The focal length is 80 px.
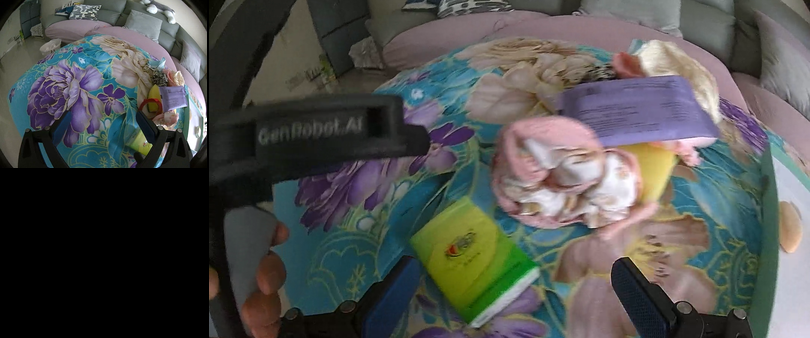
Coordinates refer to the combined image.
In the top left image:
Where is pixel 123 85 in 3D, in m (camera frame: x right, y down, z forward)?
(0.051, -0.009, 0.197)

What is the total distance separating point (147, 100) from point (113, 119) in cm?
8.4

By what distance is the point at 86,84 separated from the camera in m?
0.18

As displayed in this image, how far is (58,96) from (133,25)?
89.1 cm

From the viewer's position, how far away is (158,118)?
114 mm

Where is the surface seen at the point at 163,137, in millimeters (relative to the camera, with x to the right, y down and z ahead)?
(55, 45, 47)

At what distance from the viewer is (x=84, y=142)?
0.377ft

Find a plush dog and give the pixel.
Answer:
[160,9]

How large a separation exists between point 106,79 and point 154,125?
15.5 centimetres

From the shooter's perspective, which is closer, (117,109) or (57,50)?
(117,109)

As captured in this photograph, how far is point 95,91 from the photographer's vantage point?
17.5 cm

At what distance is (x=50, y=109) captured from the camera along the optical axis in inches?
5.16

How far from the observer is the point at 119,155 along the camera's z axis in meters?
0.11

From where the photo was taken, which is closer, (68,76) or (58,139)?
(58,139)

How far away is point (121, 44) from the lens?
1.083 feet

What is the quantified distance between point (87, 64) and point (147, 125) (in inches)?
8.05

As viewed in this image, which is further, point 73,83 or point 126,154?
point 73,83

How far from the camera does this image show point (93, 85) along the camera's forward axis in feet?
0.60

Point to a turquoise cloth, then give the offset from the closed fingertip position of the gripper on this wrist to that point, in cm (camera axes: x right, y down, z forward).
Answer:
(77, 80), offset (-6.1, -5.5, 5.1)
